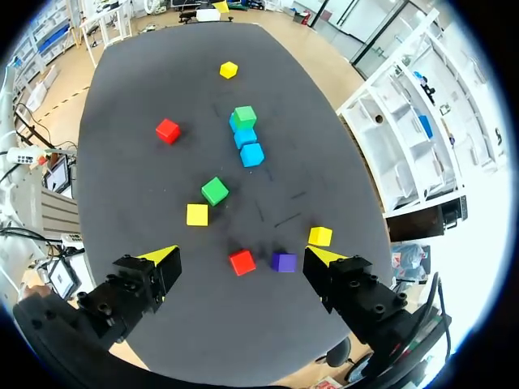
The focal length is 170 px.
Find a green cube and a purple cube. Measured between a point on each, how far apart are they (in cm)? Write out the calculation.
Green cube: pixel (215, 190), depth ≈ 25.3 cm
Purple cube: pixel (284, 262), depth ≈ 24.9 cm
Difference across the image ≈ 15.5 cm
Depth difference = 25.3 − 24.9 = 0.4 cm
Straight-line distance = √(difference across the image² + depth difference²) = √(15.5² + 0.4²) = 15.5 cm
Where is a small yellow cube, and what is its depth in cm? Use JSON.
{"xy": [228, 69], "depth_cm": 33.6}
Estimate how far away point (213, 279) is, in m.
0.24
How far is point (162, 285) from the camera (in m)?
0.08
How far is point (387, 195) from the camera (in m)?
1.20
